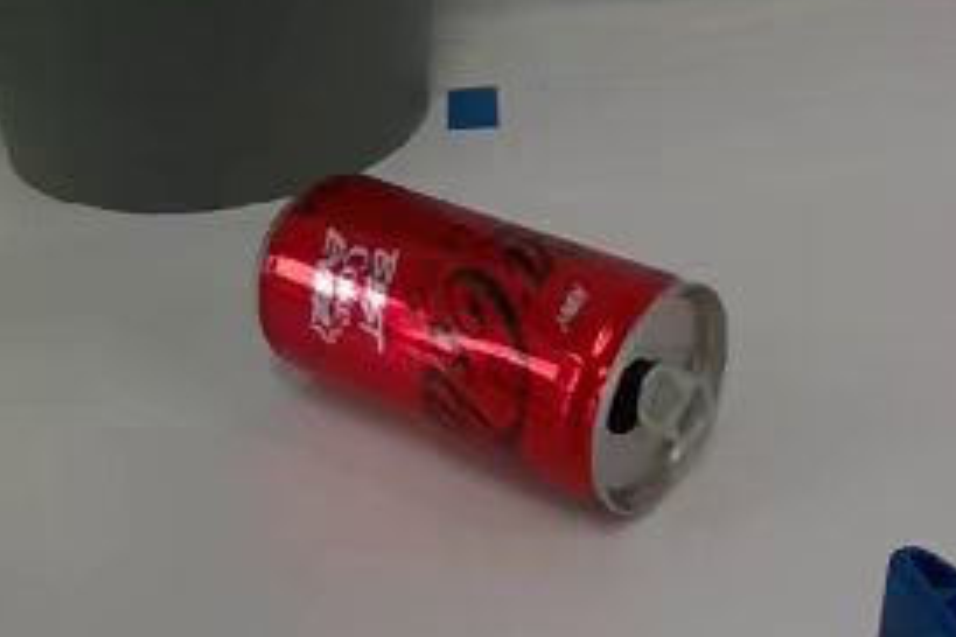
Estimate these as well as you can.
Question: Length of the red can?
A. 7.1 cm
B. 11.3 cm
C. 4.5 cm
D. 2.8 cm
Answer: B. 11.3 cm

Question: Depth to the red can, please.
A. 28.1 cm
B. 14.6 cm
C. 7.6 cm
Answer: A. 28.1 cm

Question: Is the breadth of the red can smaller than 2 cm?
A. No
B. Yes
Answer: A. No

